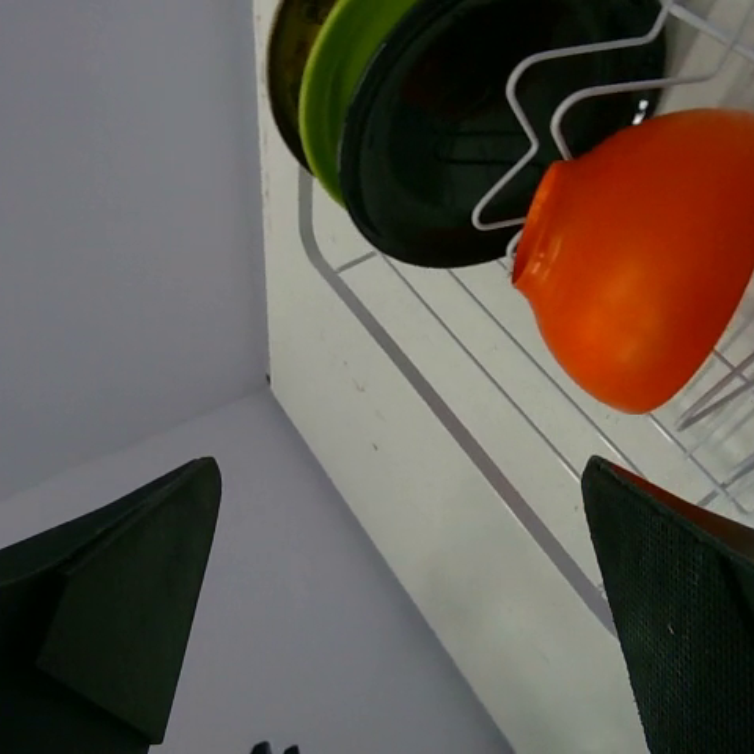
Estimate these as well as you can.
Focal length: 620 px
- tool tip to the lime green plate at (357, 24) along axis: 0.17 metres.
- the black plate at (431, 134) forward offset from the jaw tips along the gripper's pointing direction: 0.16 metres.
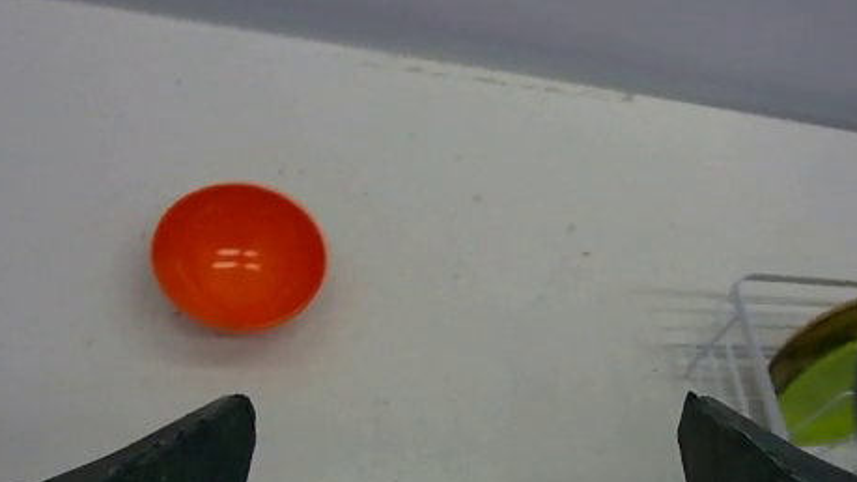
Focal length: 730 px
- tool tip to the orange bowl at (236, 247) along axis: 0.30 metres.
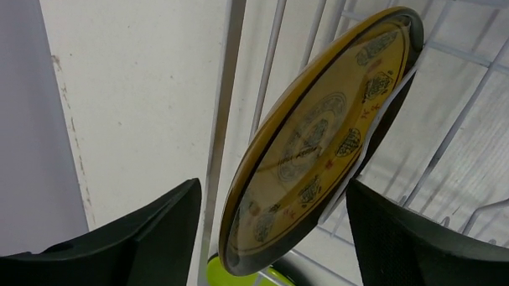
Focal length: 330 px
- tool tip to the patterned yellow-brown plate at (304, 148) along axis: 0.02 metres.
